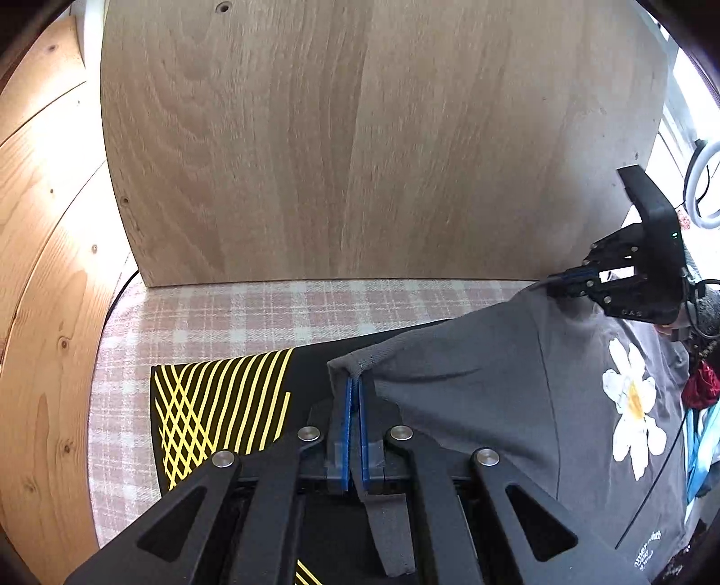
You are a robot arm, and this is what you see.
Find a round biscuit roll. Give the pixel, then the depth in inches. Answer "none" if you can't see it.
none

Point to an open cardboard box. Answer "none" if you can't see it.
none

